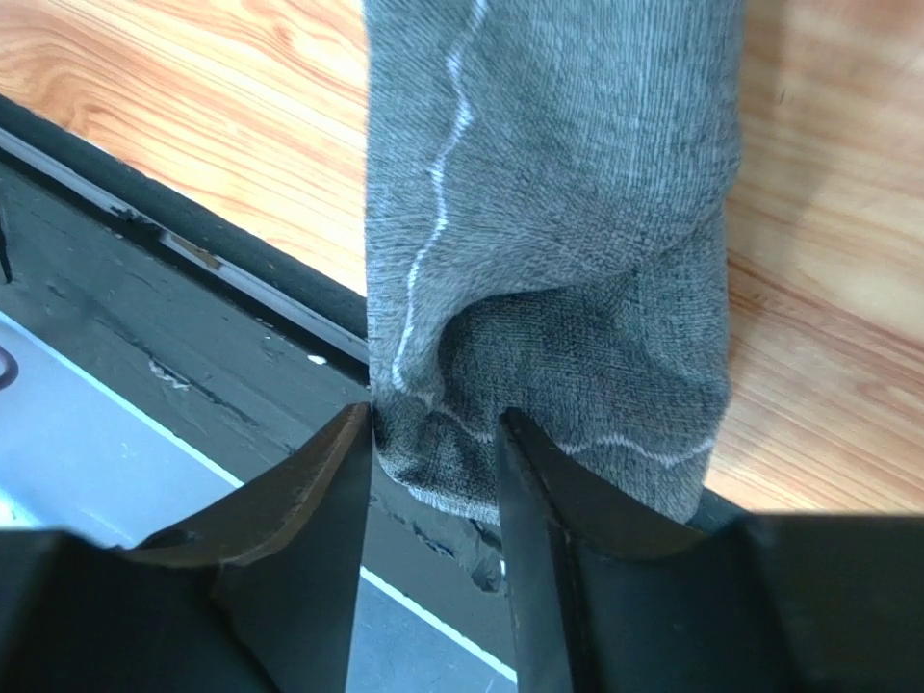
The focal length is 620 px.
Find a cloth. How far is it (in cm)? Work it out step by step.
Position in the image: (553, 133)
Edge pixels: (367, 261), (725, 261)
Apparent size = 725 - 367 = 358 px
Physical size ≈ 7.6 cm
Depth = focal length * physical size / apparent size = 620 * 7.6 / 358 = 13.2 cm
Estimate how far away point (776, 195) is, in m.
0.13
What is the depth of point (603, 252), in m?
0.13
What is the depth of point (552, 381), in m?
0.15
